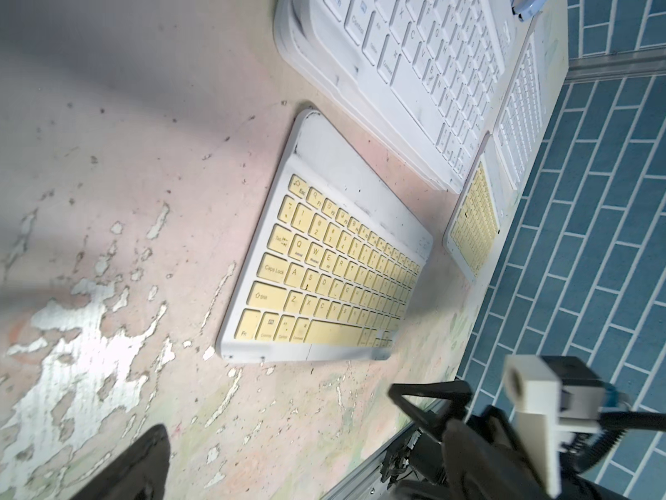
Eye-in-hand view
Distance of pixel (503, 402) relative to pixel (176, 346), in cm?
That's roughly 83.0 cm.
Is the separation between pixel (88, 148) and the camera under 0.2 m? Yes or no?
Yes
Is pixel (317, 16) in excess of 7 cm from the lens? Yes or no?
Yes
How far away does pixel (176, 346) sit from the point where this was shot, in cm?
13.7 cm, roughly.
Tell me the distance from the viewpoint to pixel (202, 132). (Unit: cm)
12.4 cm or so.
